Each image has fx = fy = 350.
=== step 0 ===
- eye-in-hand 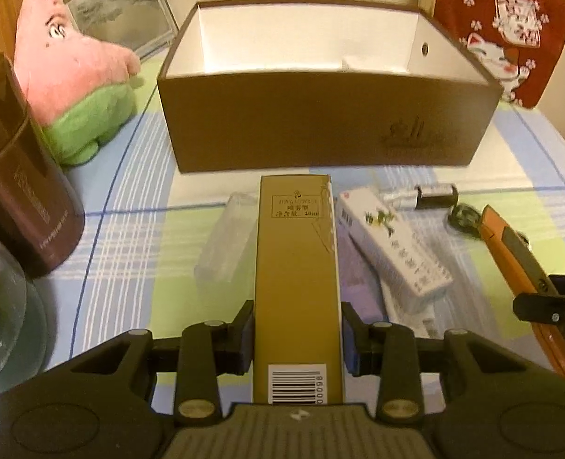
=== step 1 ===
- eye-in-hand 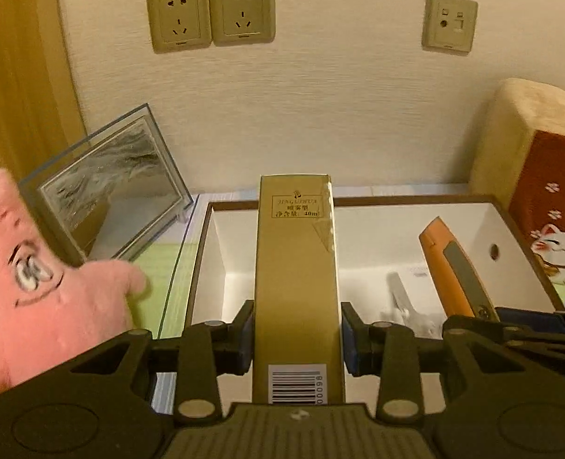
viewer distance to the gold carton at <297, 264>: 143 mm
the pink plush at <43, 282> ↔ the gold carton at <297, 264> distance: 248 mm
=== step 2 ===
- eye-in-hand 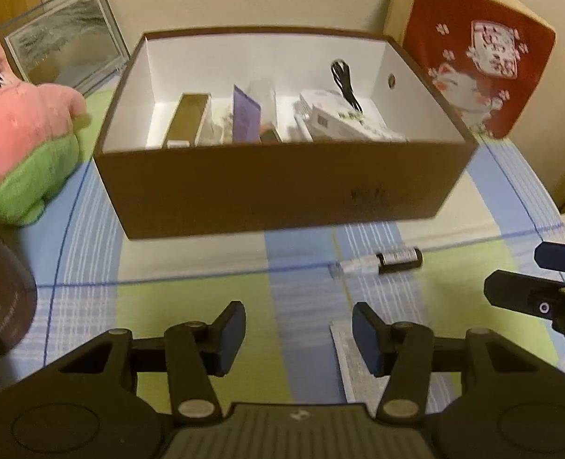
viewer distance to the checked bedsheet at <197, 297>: 305 mm
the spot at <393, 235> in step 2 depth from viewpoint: 363 mm
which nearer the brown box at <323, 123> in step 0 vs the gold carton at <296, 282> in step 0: the gold carton
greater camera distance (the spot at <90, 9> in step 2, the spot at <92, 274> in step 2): the spot at <90, 9> in step 2
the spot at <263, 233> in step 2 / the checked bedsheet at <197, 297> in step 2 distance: 94 mm
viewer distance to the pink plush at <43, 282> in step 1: 254 mm
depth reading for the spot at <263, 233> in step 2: 352 mm
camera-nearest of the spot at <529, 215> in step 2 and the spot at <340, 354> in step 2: the spot at <340, 354> in step 2
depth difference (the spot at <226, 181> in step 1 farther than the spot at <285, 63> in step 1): 122 mm
